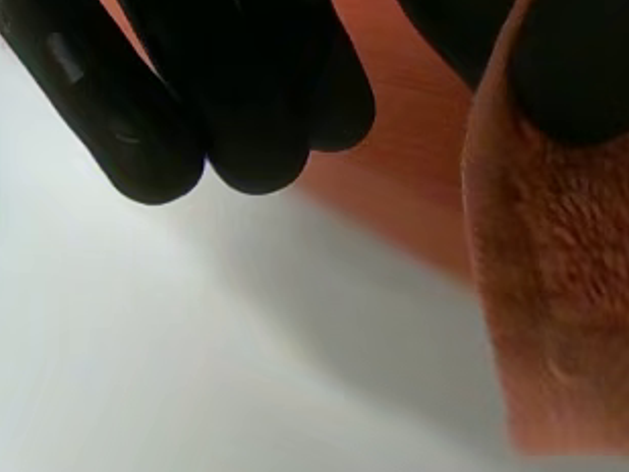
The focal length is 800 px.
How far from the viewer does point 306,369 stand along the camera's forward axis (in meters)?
0.209

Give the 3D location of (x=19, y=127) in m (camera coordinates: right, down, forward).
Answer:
(-0.106, -0.040, 0.291)

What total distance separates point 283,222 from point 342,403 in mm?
52

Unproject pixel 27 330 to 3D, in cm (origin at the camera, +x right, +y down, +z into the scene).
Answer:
(-9.0, 3.0, 25.6)

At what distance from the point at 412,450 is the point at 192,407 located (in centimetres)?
6.3

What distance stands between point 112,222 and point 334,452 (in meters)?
0.103

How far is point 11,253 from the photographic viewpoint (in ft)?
0.892

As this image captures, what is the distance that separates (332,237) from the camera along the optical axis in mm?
216

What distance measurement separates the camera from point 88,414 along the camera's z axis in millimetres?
234

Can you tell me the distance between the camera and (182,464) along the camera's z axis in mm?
216

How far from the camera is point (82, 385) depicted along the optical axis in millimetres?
238

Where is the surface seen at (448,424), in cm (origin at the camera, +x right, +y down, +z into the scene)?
(3.2, 4.4, 19.0)

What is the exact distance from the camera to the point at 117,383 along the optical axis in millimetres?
233

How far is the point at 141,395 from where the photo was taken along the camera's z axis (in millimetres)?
228

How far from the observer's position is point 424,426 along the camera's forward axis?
0.192 meters
